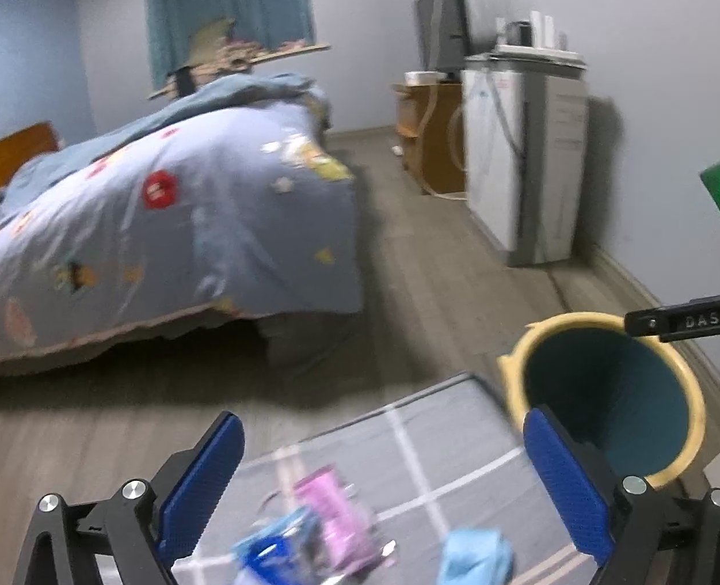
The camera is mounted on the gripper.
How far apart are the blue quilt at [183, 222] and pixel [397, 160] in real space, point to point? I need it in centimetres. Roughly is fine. Roughly 176 centimetres
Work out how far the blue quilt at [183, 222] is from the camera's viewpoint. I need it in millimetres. Roughly 577 millimetres
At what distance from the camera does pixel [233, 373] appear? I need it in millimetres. Roughly 793 millimetres
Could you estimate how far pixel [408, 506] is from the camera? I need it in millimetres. Roughly 290 millimetres
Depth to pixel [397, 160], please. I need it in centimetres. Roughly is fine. Roughly 210 centimetres
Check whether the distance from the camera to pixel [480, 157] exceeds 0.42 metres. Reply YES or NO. YES
